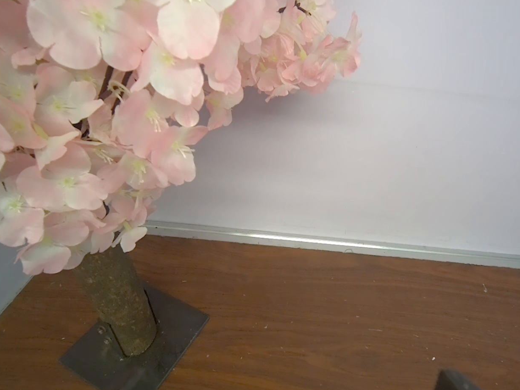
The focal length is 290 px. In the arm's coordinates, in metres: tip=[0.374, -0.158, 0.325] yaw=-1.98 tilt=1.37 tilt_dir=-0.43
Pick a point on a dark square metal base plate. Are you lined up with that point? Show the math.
Dark square metal base plate: at (93, 358)
Spot straight below the gripper: below the picture
Gap right in the picture ≈ -0.235 m
Gap up in the picture ≈ 0.134 m
Picture right, in the arm's axes = (cos(yaw), sin(yaw)) = (cos(-1.98), sin(-1.98)) = (-0.398, -0.917)
Picture up, in the arm's axes = (-sin(yaw), cos(yaw)) = (0.917, -0.398)
Move = gap right × picture right + gap up × picture up = -0.235 × (-0.398, -0.917) + 0.134 × (0.917, -0.398) = (0.216, 0.162) m
Target = tip + move = (0.374, -0.158) + (0.216, 0.162) = (0.590, 0.004) m
Length of the move = √(0.216² + 0.162²) = 0.270 m
Lined up (within 0.02 m)? 0.270 ≥ 0.02, so no
